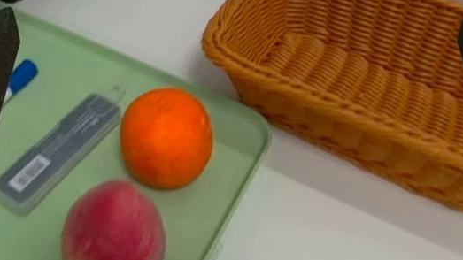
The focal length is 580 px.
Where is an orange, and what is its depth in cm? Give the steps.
Pixel: (165, 129)
Edges: (166, 88), (166, 188)
Apparent size = 188 − 88 = 100 px
True size ≈ 7.6 cm
Distance = focal length × true size / apparent size = 580 × 7.6 / 100 = 44.1 cm
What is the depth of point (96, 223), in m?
0.360
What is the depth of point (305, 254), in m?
0.432
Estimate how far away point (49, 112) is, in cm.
51.3
